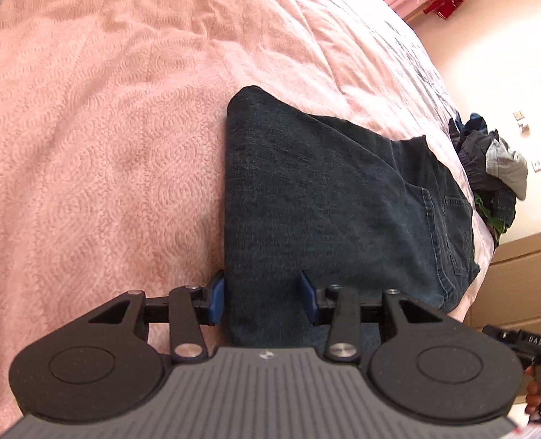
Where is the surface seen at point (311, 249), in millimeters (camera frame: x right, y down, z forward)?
(27, 20, 172)

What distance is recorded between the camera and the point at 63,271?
0.100 metres

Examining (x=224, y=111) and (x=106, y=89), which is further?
(x=224, y=111)

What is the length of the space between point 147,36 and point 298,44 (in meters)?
0.209

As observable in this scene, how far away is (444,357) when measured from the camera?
0.167ft

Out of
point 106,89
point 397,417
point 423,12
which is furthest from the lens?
point 423,12

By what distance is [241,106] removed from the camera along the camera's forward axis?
0.543 feet

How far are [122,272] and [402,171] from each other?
33.8 cm

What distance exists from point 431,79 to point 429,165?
90.3 centimetres

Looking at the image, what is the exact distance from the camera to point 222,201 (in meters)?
0.158

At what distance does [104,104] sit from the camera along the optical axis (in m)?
0.137

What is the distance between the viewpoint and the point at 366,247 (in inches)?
8.09

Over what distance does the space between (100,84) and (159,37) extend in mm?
85

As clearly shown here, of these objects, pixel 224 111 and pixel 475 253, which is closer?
pixel 224 111

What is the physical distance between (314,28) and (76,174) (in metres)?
0.439

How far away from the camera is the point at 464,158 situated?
71.7 cm

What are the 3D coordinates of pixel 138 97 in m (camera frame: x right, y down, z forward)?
(-0.093, -0.086, 0.154)

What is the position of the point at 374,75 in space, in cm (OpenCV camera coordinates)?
(20.8, -28.3, 43.6)

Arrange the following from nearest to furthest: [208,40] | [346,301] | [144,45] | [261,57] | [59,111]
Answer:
[346,301] → [59,111] → [144,45] → [208,40] → [261,57]

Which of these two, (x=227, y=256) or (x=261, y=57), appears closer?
(x=227, y=256)

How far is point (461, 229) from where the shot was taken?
1.363ft

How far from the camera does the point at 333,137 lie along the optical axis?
0.693ft

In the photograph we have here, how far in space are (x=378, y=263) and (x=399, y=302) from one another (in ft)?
0.443
